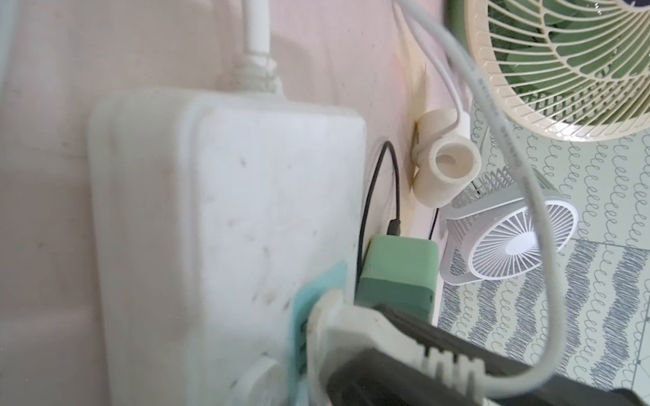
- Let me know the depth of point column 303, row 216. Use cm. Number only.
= 8.5
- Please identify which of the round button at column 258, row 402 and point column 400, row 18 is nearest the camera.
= round button at column 258, row 402
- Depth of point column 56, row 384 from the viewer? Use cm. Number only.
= 6.4
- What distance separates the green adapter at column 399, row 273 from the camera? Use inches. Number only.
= 8.3
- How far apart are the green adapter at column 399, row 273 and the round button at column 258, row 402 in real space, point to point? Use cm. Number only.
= 14.4
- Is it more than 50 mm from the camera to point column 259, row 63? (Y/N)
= Y
